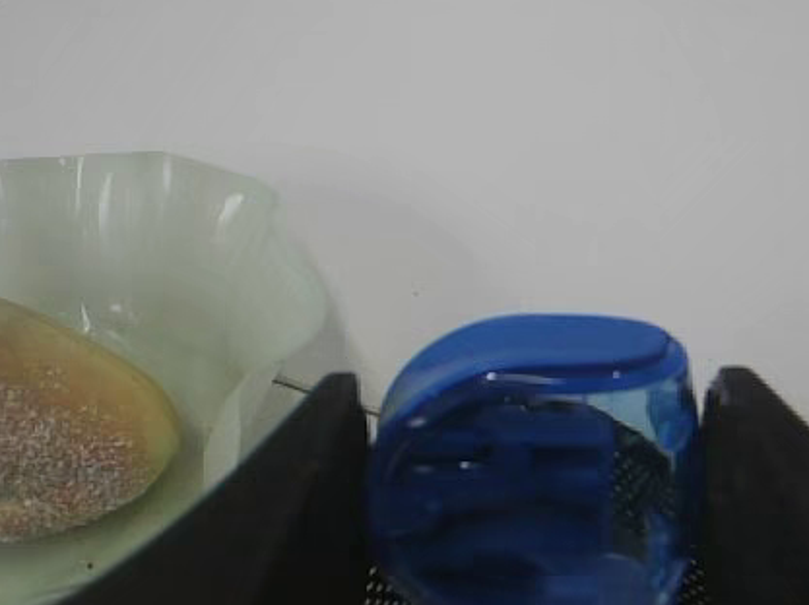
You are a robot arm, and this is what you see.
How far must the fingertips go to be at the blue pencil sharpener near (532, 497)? Close to 0.5 inches.
